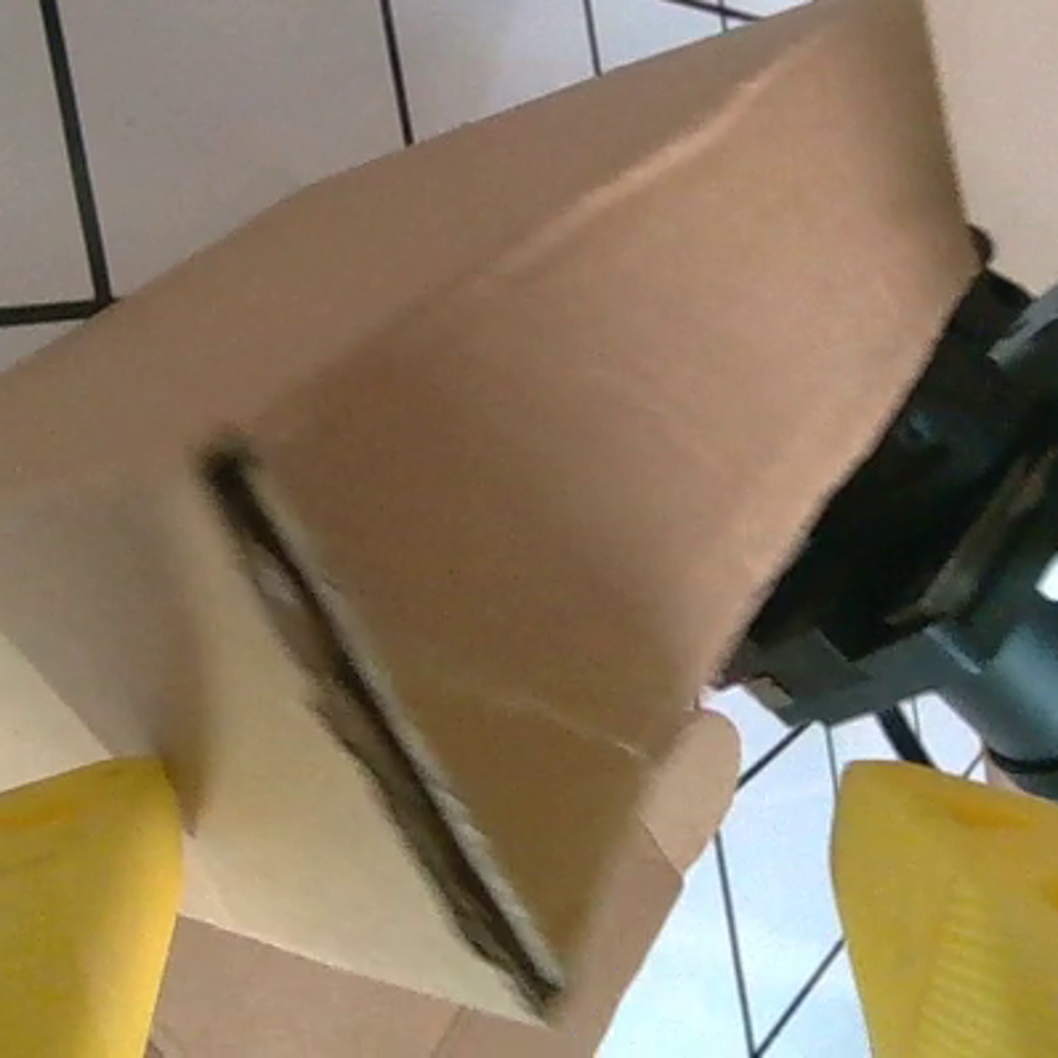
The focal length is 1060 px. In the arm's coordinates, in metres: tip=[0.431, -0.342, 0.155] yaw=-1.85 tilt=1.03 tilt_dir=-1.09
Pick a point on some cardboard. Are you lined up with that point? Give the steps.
Cardboard: pixel (548, 373)
Spot straight below the gripper: (502, 808)
Offset right in the image ≈ -0.007 m (measured in the arm's xy plane; from this camera angle, the point appears right of the landing spot)
Offset up in the image ≈ 0.036 m
Image right, in the arm's axes = (cos(yaw), sin(yaw)) = (cos(-1.85), sin(-1.85)) = (-0.276, -0.961)
Image up, in the arm's axes = (-sin(yaw), cos(yaw)) = (0.961, -0.276)
Move = offset right · image right + offset up · image up = -0.007 · (-0.276, -0.961) + 0.036 · (0.961, -0.276) = (0.037, -0.003) m
Target = tip + move = (0.431, -0.342) + (0.037, -0.003) = (0.468, -0.345) m
Length of the move = √(0.037² + (-0.003)²) = 0.037 m
Lined up (within 0.02 m)? 0.037 ≥ 0.02, so no
